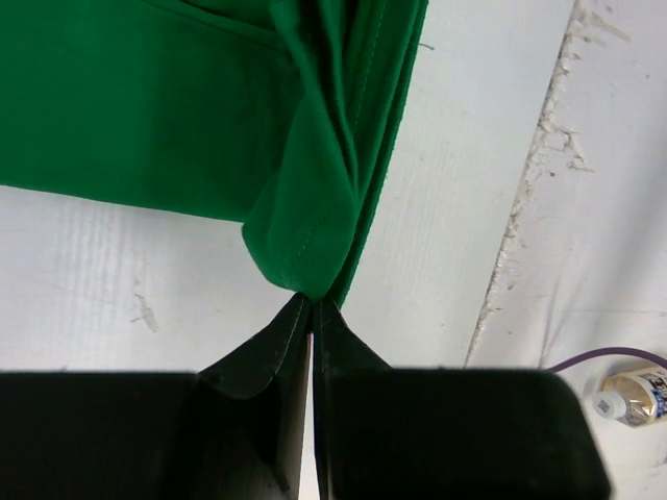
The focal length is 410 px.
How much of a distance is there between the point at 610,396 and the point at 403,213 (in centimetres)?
37.4

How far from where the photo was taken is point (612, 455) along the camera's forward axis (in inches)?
23.06

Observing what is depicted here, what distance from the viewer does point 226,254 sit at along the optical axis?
0.892 feet

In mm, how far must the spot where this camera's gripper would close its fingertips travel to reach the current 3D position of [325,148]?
55

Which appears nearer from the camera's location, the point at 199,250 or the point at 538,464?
the point at 538,464

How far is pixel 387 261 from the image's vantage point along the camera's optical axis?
1.062 ft

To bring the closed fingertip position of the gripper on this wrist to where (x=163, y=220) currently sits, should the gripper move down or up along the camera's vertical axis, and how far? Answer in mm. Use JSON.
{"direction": "up", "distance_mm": 39}

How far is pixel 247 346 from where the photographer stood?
0.315 ft

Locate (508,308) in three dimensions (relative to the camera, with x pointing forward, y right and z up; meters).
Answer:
(0.396, 0.175, -0.051)

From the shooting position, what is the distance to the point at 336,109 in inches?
5.57

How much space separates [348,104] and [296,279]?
66mm

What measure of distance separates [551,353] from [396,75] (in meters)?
0.415

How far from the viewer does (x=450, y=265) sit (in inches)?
13.78

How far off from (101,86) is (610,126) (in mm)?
414

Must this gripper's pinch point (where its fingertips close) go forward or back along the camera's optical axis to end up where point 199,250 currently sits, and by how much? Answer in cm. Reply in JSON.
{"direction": "forward", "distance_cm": 11.5}

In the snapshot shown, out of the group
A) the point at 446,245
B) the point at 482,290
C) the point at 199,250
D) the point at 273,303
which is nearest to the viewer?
the point at 199,250

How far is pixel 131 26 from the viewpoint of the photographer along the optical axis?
20.6 centimetres

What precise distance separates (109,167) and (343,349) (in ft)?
0.636

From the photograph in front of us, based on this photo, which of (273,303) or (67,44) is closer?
(67,44)

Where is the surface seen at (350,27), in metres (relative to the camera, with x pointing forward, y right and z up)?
(0.148, 0.008, 0.084)

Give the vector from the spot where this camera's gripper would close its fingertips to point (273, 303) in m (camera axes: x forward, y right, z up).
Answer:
(0.147, -0.035, -0.017)

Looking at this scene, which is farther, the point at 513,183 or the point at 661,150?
the point at 661,150

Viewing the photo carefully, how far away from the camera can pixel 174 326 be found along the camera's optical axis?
0.273m

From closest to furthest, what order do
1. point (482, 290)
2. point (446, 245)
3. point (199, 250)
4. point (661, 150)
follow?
point (199, 250)
point (446, 245)
point (482, 290)
point (661, 150)

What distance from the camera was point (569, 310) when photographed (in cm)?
43.7

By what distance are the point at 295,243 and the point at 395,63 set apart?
73 millimetres

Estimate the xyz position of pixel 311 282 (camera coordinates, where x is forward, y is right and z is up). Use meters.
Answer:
(0.141, -0.006, -0.009)
